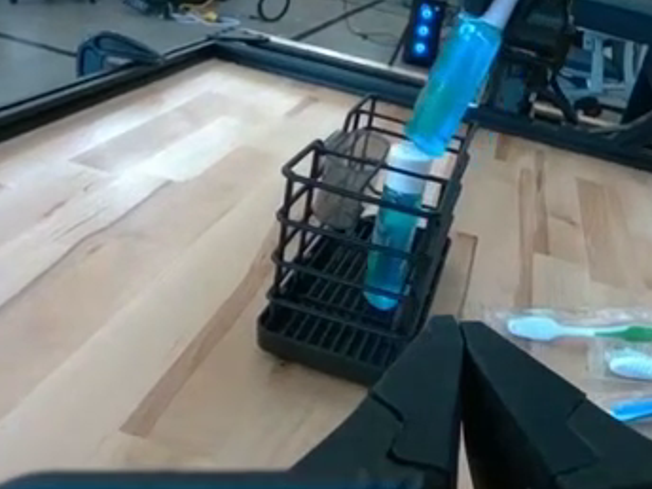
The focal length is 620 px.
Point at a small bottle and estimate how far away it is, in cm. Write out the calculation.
Pixel: (459, 72)
Endpoints: (440, 53), (486, 79)
Size in pixels = √((486 − 440)² + (79 − 53)²) = 53 px
Actual size ≈ 2.7 cm
Depth = focal length × actual size / size in pixels = 620 × 2.7 / 53 = 31.6 cm
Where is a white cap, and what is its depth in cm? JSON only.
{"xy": [408, 158], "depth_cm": 32.8}
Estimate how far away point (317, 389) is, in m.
0.33
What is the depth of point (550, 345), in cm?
40.1
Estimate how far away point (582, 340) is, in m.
0.41
